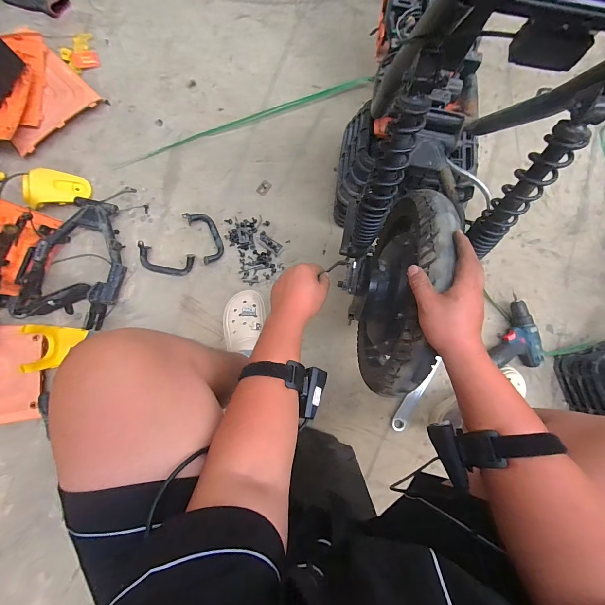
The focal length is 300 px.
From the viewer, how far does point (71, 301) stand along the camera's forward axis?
31.57 inches

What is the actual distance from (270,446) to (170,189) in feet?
2.67

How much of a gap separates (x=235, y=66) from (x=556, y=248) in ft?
3.65

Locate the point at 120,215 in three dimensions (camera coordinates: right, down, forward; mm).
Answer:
(-515, -248, 855)

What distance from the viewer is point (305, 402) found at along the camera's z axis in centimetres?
40.8

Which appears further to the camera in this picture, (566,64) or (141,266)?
(141,266)

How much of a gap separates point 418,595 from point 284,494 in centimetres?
13.8

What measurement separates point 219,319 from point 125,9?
3.496 feet

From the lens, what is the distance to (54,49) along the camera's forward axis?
2.951 ft

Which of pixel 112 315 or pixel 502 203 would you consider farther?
pixel 112 315

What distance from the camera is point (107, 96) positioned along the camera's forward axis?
0.91 metres

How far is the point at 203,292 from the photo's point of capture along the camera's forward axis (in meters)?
0.83

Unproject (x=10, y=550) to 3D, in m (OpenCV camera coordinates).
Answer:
(-0.697, 0.593, 0.719)

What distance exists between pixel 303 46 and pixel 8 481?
1.46 m

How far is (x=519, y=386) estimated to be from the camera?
2.523ft

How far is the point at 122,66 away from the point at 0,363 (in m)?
0.93

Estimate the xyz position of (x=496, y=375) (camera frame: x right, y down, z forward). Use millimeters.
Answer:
(219, 82, 339)

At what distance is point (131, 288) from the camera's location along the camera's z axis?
831 mm

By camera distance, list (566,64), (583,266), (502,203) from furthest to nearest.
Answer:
(583,266)
(502,203)
(566,64)

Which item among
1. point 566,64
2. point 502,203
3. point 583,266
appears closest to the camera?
point 566,64

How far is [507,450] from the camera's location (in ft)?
1.01

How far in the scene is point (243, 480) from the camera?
28.5 cm
